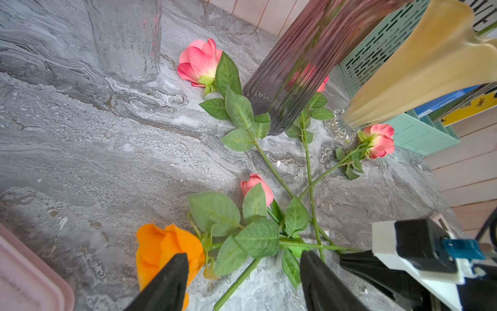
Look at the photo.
Exercise: find the lateral displacement from the fingertips to the orange rose at (171, 241). Use millimetres. Use a full sentence.
The lateral shift required before the jaws line up with the orange rose at (171, 241) is 57 mm to the left.
Tell me the distance from the viewpoint to the orange rose at (171, 241). Use millimetres. Use a full sentence.
The z-distance from the camera to the orange rose at (171, 241) is 137 mm.
distance camera the small pink tulip at (201, 56)
Use millimetres. Use a full sentence.
Relative to the camera, the small pink tulip at (201, 56) sits at a depth of 251 mm.
Calculate the end-effector-frame translation, excluding approach, that aligns the gripper with the small pink tulip at (201, 56). Use millimetres. Use a full sentence.
Before approaching the small pink tulip at (201, 56), the arm must first move 62 mm to the left and 98 mm up.
Are the gripper and the pink rose at (256, 178) aligned to within 20 mm? Reply YES or NO.
NO
Q: lateral offset of the thin green stem at (246, 273) from the end effector's fingertips. Use millimetres. Use a full sentence.
Centering the tool tip on the thin green stem at (246, 273) calls for a sideways translation of 2 mm to the right.
Should the gripper go up or down in the onboard camera view so it's aimed squarely at the thin green stem at (246, 273)? Use a full sentence.
Pointing the TCP at the thin green stem at (246, 273) means moving it in the image down.
